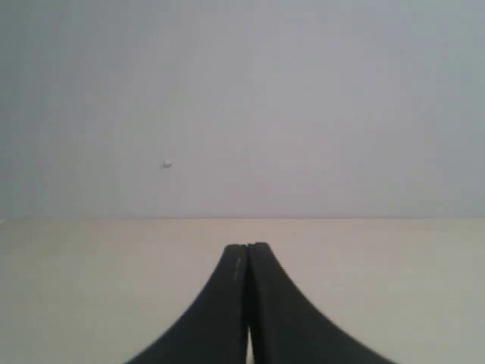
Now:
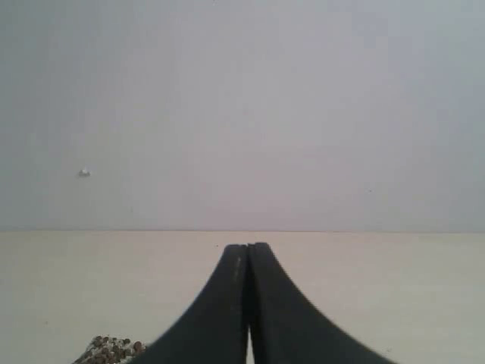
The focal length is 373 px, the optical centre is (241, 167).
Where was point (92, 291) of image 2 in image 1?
[186, 272]
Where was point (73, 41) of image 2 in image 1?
[156, 37]
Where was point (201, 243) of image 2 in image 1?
[285, 227]
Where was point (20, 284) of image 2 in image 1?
[122, 265]
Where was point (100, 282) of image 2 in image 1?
[192, 264]
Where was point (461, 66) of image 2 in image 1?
out of view
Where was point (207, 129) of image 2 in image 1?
[286, 113]
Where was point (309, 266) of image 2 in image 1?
[402, 251]
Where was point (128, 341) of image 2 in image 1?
hidden
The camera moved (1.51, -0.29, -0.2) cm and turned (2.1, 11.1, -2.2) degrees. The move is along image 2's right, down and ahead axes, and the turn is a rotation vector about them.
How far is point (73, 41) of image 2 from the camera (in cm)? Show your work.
Match in image 1: (156, 37)
Lens distortion: small
Corrected for the turn = (156, 37) rotated by (-2.1, -11.1, 2.2) degrees = (82, 40)
Parallax in x = 82 − 73 = 9 px, too small to triangulate
Depth ≈ 67.8 cm
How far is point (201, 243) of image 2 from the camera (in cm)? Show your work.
Match in image 1: (285, 227)
Lens distortion: small
Corrected for the turn = (285, 227) rotated by (-2.1, -11.1, 2.2) degrees = (210, 241)
Parallax in x = 210 − 201 = 9 px, too small to triangulate
Depth ≈ 69.5 cm
